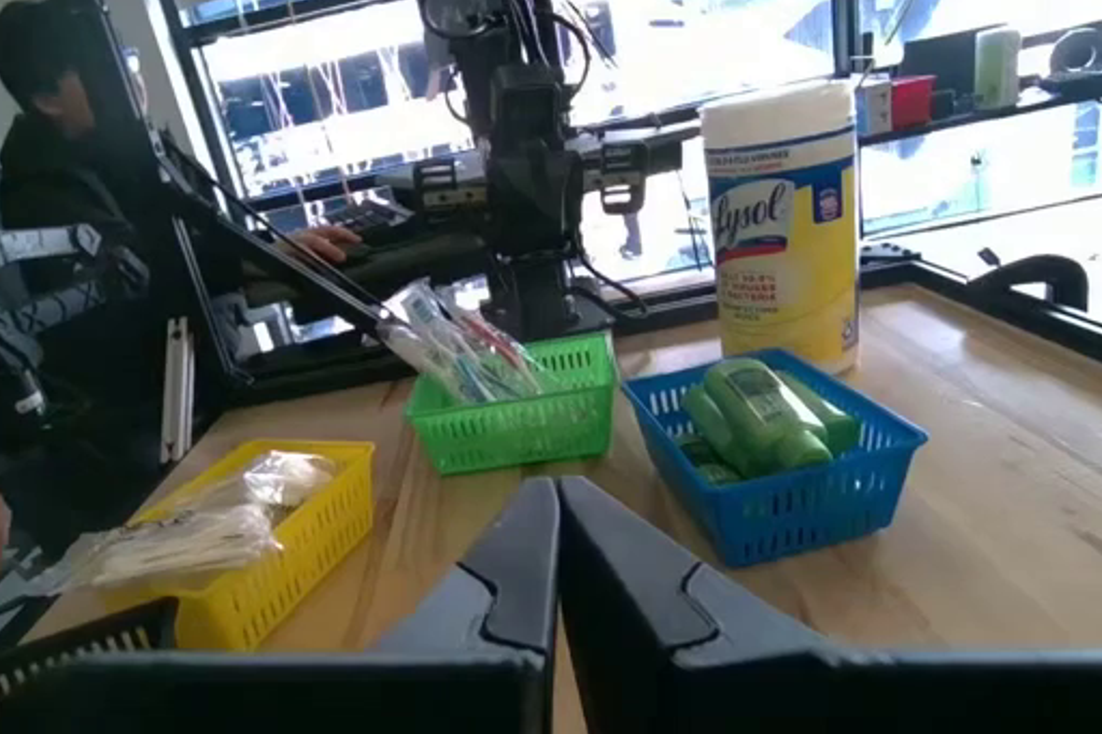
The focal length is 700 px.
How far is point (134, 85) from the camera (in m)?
0.635
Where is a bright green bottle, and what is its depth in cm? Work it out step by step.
Position in the image: (754, 420)
Opposite edges: (725, 460), (793, 392)
Span in pixels = sqrt((793 - 725)**2 + (460 - 392)**2) = 96 px
True span ~ 5.3 cm
Depth = focal length * true span / span in pixels = 700 * 5.3 / 96 = 38.6 cm
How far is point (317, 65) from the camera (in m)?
3.213
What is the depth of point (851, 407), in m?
0.389
